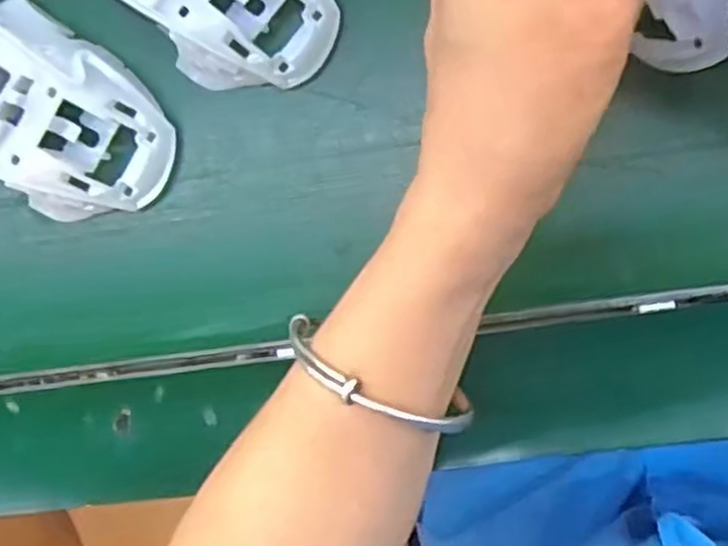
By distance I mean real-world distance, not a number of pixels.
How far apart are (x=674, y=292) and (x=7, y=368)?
0.921 feet

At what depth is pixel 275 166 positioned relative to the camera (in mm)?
300

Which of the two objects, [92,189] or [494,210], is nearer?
[494,210]

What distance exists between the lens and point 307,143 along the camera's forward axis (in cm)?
29.7

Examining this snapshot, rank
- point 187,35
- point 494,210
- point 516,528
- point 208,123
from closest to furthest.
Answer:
point 494,210 < point 187,35 < point 208,123 < point 516,528

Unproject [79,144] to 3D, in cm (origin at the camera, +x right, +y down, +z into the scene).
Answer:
(-11.0, -5.0, 29.5)

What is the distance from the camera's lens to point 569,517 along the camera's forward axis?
0.382 meters

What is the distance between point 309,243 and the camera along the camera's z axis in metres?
0.301

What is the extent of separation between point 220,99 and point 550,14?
16.1cm

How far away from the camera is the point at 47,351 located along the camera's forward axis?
336 mm

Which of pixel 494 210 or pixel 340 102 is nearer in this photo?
pixel 494 210

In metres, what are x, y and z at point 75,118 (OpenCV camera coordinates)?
(-0.109, -0.058, 0.288)

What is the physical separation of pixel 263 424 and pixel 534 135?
13.5 centimetres

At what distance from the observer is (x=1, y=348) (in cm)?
34.1

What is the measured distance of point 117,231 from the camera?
0.313m

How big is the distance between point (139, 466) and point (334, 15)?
19.3 centimetres

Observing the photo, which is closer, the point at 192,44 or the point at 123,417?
the point at 192,44

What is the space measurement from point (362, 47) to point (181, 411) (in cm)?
16.1

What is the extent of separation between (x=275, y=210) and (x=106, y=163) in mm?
69

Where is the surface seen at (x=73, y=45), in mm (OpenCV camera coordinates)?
(-111, -87, 289)

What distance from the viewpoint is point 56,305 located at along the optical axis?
330 millimetres

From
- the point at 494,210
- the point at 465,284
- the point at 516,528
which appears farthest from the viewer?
the point at 516,528

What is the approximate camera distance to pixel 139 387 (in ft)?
1.024
